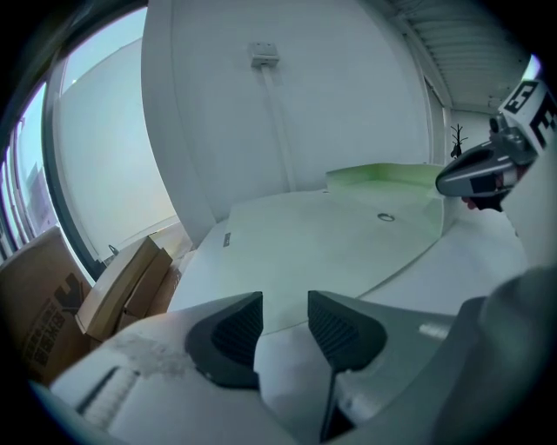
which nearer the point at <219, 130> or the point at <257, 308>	point at <257, 308>
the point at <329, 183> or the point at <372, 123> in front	point at <329, 183>
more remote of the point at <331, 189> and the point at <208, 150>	point at <331, 189>
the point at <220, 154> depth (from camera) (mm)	324
